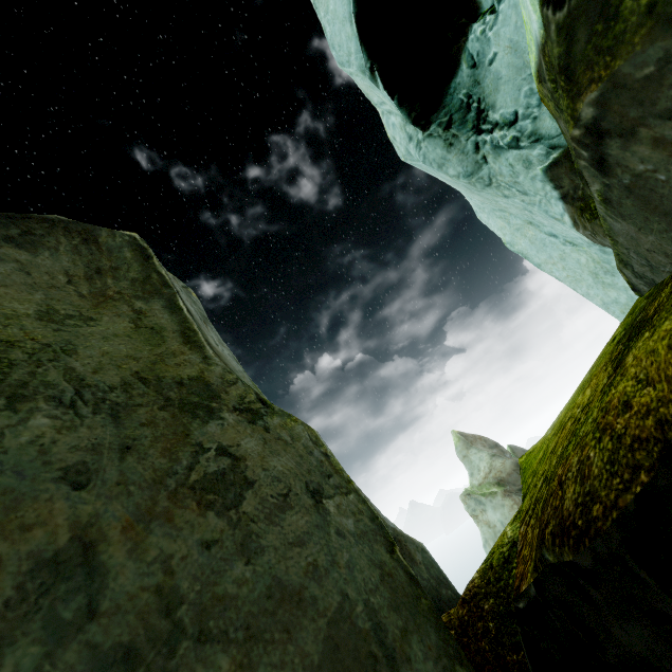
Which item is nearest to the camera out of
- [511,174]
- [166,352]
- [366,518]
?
[366,518]

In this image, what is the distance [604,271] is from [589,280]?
21 cm

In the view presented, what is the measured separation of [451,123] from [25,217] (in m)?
2.40

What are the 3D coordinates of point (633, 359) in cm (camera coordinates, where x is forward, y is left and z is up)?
(83, -73, -6)

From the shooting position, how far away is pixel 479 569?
77.1 inches

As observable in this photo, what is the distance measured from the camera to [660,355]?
2.21 feet

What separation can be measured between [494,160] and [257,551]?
2.45 m

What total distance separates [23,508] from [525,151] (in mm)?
2564

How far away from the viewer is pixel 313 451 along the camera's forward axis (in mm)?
1194

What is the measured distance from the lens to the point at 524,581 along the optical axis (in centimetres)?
99

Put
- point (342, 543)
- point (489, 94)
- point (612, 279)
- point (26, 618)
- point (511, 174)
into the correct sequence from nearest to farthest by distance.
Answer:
point (26, 618), point (342, 543), point (489, 94), point (511, 174), point (612, 279)

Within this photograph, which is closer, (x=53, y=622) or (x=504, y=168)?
(x=53, y=622)

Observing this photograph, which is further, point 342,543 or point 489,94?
point 489,94

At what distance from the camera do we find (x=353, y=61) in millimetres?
2128

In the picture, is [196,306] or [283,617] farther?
[196,306]

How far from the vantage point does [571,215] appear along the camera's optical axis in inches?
81.2

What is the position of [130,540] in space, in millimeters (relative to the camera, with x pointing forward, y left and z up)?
(704, 427, -424)

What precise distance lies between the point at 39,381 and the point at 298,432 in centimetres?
77

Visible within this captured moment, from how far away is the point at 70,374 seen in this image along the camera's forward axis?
98 centimetres

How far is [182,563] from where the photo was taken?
0.72 meters

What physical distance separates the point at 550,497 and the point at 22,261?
206 cm

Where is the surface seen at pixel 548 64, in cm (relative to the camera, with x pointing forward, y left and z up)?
(93, -59, 75)

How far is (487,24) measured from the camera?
1.77m
